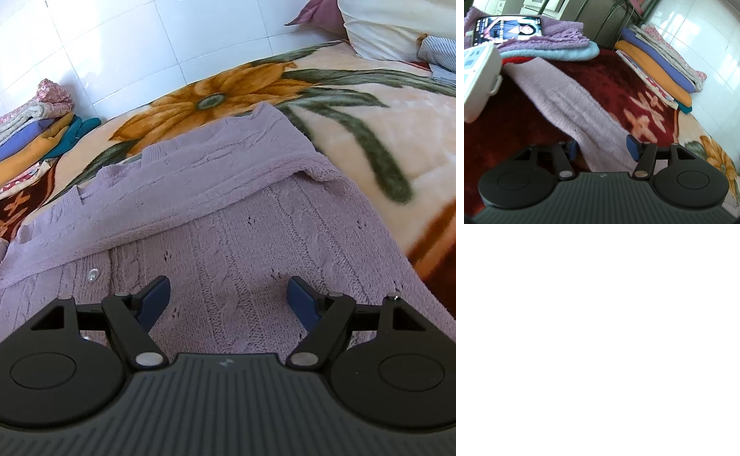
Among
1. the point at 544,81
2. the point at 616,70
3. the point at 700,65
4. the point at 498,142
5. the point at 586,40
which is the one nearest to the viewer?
the point at 498,142

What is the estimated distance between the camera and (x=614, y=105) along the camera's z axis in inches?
10.70

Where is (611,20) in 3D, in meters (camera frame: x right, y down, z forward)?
(0.036, -0.397, 0.502)

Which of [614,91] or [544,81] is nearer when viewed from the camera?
[544,81]

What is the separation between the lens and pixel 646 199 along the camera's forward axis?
41mm

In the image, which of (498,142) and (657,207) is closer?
(657,207)

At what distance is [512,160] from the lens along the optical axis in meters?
0.061

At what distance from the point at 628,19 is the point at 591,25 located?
0.802 feet

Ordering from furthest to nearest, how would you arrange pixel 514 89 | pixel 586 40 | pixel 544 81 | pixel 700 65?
pixel 700 65 > pixel 586 40 > pixel 544 81 > pixel 514 89

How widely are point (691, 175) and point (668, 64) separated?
578 mm

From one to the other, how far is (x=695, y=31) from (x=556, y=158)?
91.7cm

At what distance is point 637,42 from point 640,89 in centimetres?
24.5

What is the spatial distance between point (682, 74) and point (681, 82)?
0.045m

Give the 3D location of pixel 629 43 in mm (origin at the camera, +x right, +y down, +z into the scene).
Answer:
(127, -305, 568)

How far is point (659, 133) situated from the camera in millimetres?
302

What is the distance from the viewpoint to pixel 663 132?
316 mm

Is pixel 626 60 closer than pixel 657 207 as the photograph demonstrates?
No

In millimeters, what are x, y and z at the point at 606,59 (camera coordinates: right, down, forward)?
(8, -153, 406)

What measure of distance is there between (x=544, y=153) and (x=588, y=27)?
51.0 centimetres

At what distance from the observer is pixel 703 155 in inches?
15.67

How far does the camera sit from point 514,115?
11.5cm

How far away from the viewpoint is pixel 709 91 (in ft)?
2.031

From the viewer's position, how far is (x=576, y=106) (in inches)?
6.59
